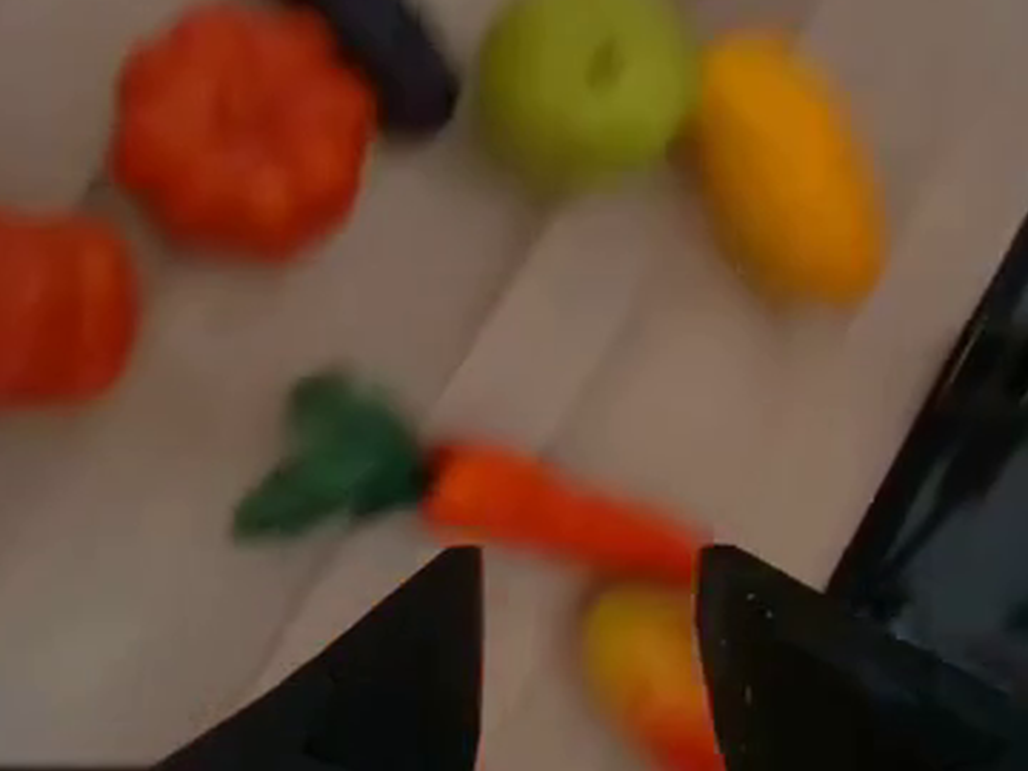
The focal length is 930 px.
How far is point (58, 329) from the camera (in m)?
0.243
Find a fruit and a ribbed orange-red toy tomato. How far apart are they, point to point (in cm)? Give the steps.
Fruit: at (586, 69), depth ≈ 30.0 cm
Ribbed orange-red toy tomato: at (244, 109), depth ≈ 26.8 cm
Offset across the image ≈ 10.5 cm
Depth offset = 30.0 - 26.8 = 3.2 cm
Total distance = √(offset across the image² + depth offset²) = √(10.5² + 3.2²) = 11.0 cm
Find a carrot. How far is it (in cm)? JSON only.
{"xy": [504, 498], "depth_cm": 32.4}
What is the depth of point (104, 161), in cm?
30.3
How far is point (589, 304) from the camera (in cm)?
36.9
